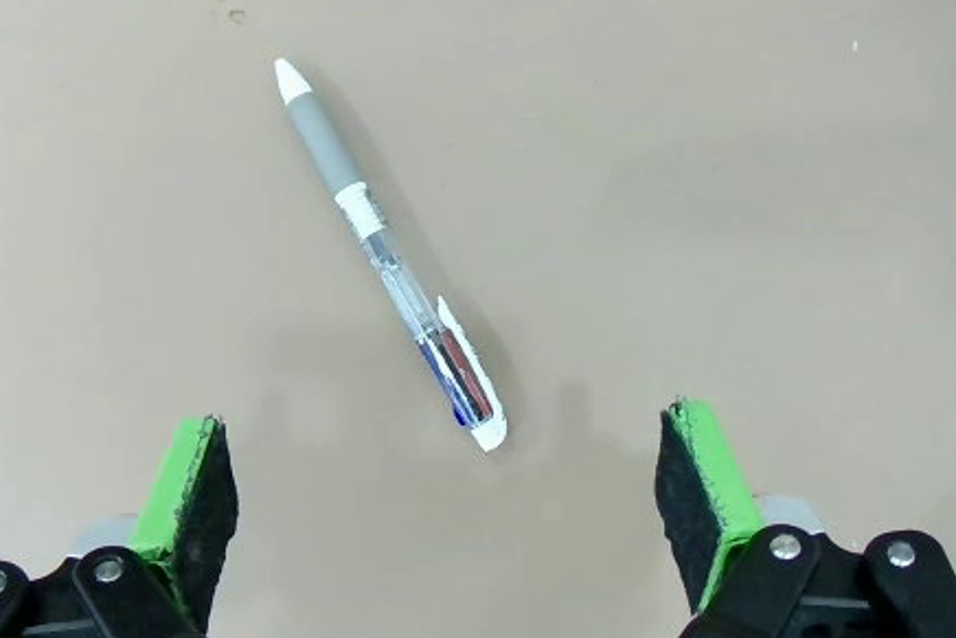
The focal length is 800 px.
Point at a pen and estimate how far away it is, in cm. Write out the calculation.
Position in the image: (435, 332)
Endpoints: (283, 59), (499, 443)
Size in the image = √((499 − 283)² + (443 − 59)²) = 441 px
Actual size ≈ 13.9 cm
Distance from the camera = focal length × actual size ÷ size in the image = 800 × 13.9 ÷ 441 = 25.2 cm
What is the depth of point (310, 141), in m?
0.249
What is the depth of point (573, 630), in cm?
22.7
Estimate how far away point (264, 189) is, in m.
0.257
